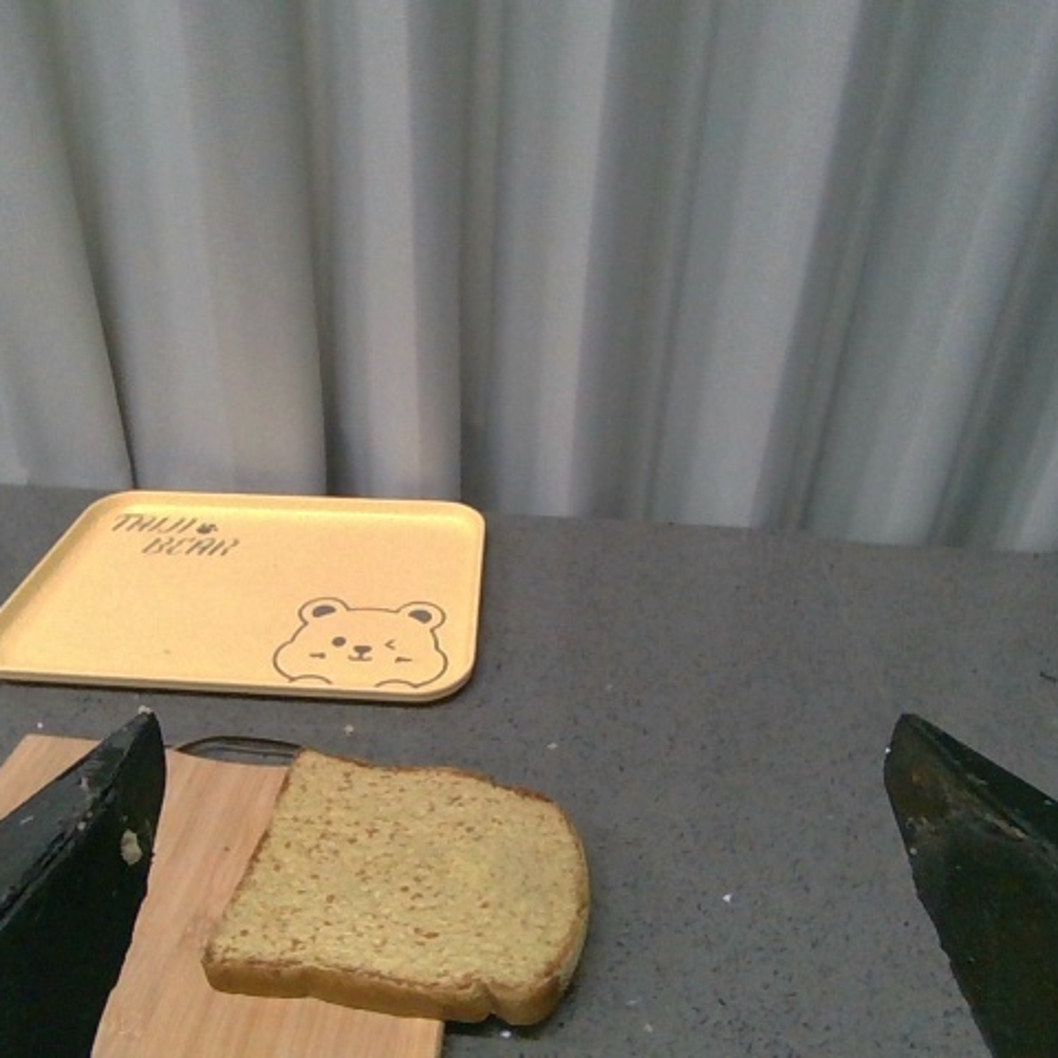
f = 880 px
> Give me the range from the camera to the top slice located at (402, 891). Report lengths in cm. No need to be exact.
37 cm
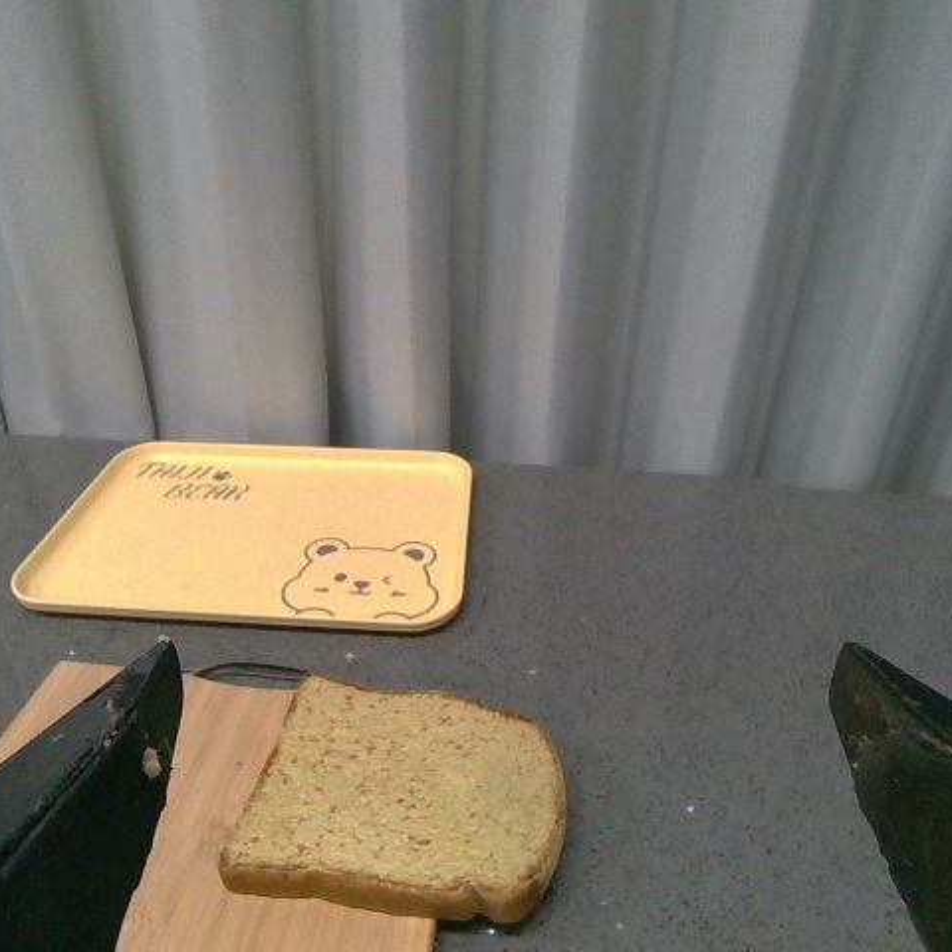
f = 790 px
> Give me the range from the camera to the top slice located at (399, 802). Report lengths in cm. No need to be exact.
37 cm
